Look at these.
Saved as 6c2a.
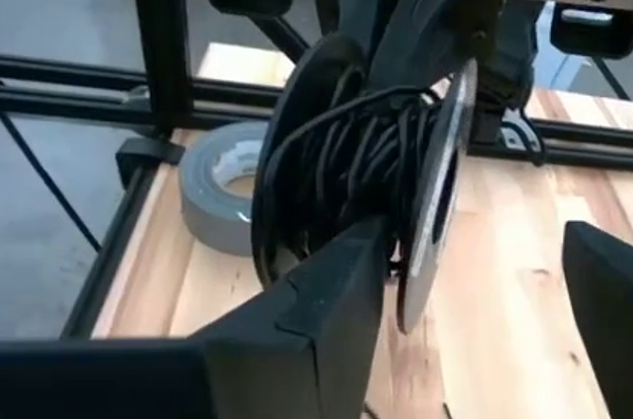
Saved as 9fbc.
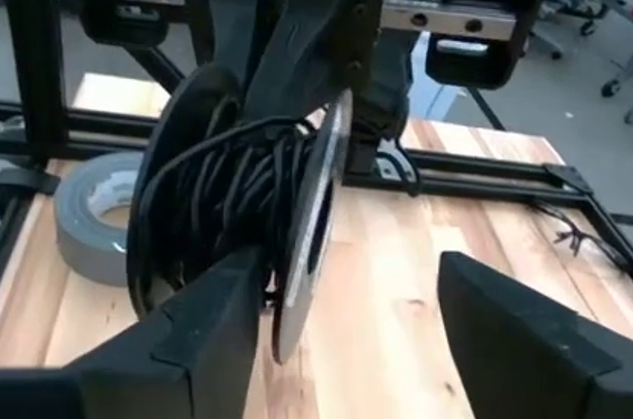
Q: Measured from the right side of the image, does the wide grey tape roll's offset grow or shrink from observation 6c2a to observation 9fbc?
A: Grow
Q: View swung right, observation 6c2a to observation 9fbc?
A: Yes
